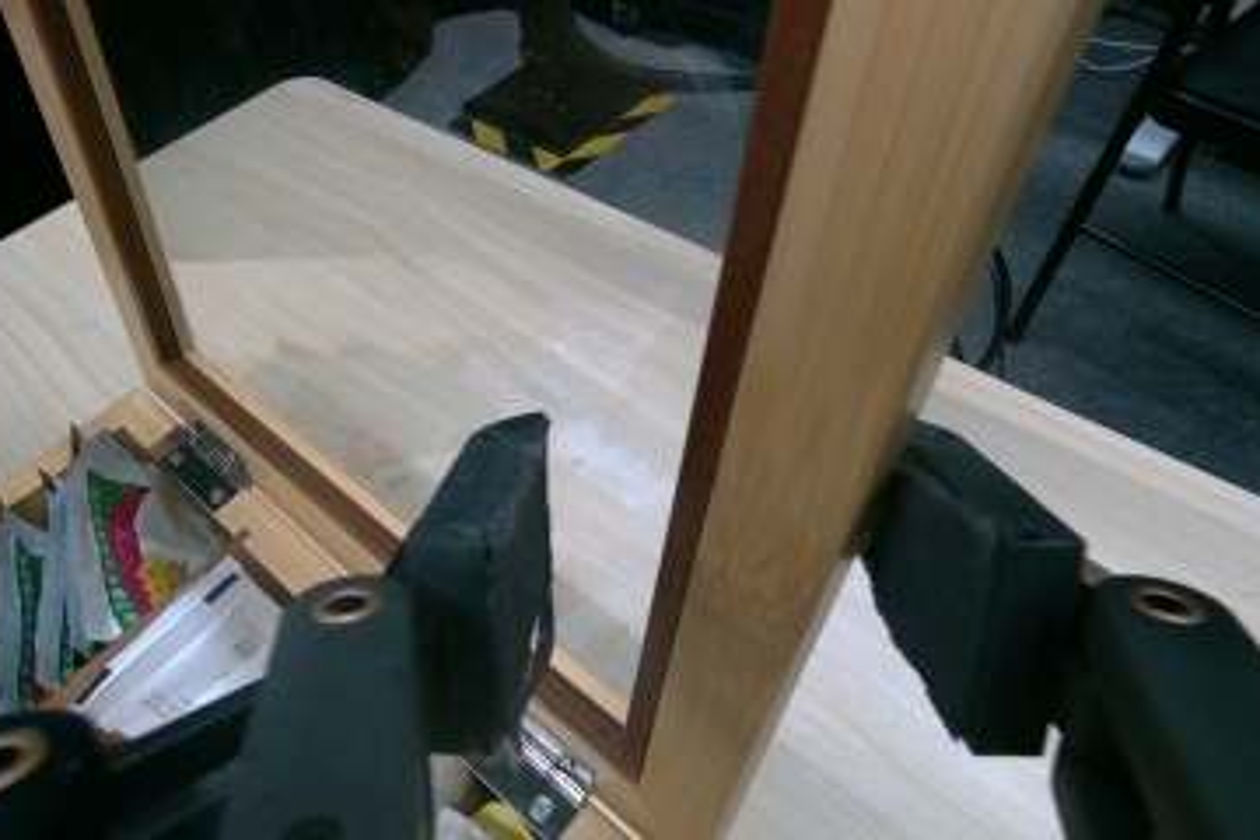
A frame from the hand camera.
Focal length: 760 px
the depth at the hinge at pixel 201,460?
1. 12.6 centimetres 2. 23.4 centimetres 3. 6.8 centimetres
2.
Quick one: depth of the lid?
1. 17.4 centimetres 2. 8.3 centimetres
2.
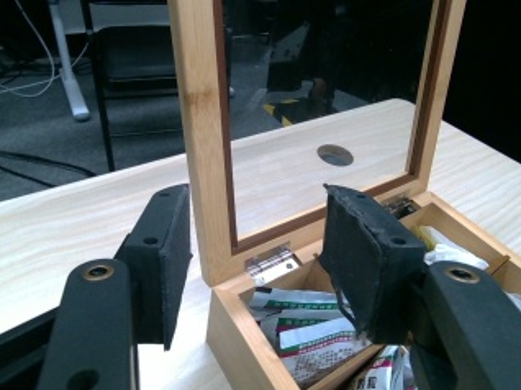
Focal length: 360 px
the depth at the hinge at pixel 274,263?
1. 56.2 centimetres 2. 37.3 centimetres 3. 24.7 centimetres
3.
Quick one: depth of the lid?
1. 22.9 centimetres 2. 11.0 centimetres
1.
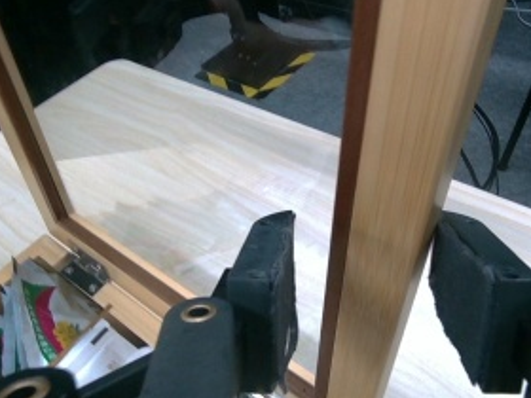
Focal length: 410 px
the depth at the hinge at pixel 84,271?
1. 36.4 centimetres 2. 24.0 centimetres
2.
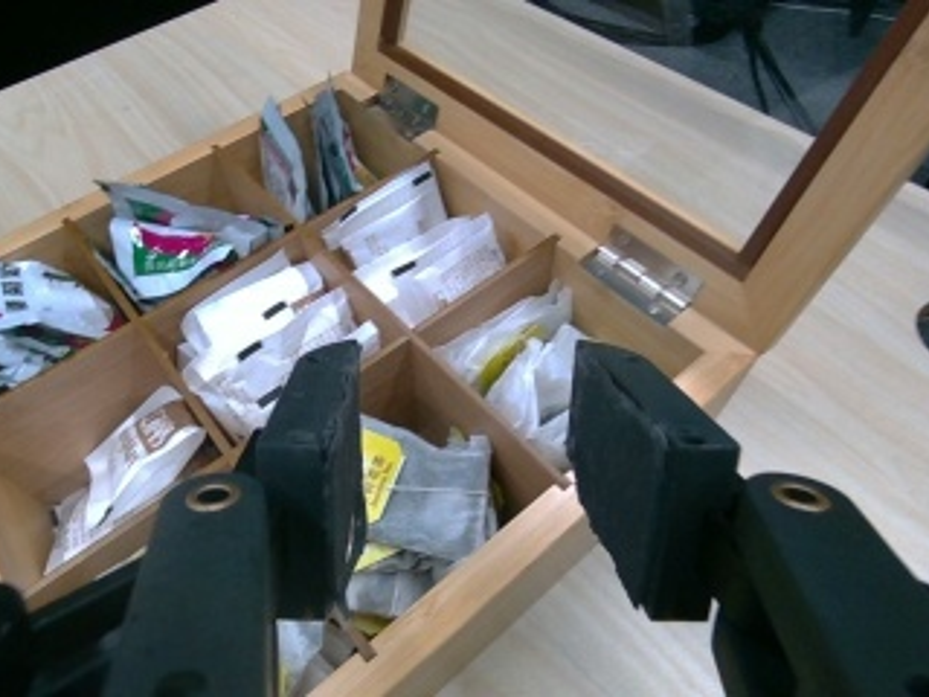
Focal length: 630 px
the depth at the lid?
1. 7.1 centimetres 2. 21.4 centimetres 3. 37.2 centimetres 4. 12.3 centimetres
3.
